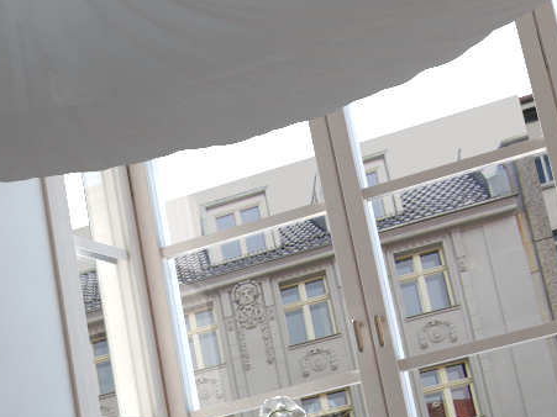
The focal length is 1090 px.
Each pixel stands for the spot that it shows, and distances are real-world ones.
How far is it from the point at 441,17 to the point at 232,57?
22cm

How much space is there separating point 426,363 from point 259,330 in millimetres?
62048

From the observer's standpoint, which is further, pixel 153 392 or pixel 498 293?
pixel 498 293

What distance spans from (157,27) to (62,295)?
209 centimetres

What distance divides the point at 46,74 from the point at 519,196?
5961 centimetres

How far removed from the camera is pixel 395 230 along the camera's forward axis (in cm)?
6228

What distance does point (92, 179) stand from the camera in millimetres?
38350

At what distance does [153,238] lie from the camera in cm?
353

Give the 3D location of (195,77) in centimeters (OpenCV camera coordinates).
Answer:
(-8, -13, 114)

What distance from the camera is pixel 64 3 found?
1.03 metres

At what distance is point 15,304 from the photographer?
2853mm

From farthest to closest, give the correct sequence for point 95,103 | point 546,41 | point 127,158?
point 546,41
point 127,158
point 95,103

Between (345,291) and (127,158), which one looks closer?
(127,158)

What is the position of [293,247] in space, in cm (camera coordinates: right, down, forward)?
(90, 230, 6464)

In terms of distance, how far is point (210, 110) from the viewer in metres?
1.22

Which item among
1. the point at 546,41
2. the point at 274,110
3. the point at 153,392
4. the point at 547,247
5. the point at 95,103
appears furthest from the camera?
the point at 547,247

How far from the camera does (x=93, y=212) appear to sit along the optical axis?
38304 millimetres

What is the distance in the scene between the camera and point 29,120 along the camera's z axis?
116 centimetres

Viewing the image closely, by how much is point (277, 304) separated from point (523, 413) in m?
15.9

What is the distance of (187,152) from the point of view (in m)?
32.0

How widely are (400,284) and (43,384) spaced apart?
2346 inches

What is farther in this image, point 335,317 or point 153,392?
point 335,317

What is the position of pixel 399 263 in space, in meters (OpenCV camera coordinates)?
(6.91, 3.13, 62.01)
